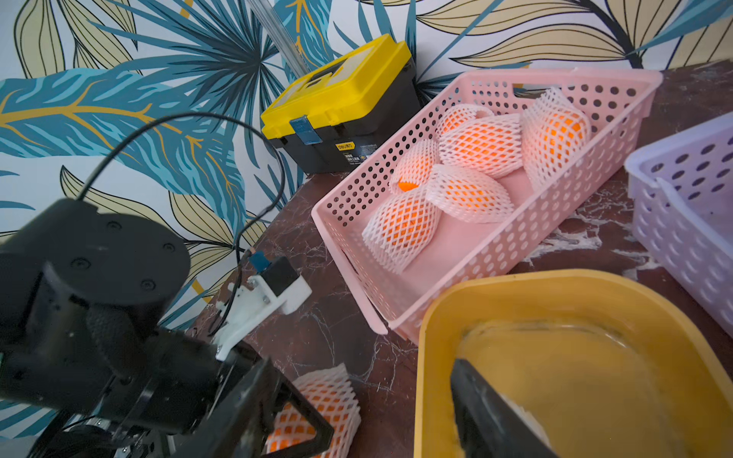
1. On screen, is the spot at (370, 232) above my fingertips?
yes
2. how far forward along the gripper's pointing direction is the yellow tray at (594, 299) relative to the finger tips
3.6 inches
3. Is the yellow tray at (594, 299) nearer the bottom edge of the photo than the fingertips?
no
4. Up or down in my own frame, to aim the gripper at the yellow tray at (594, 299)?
down
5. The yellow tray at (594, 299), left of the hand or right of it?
right
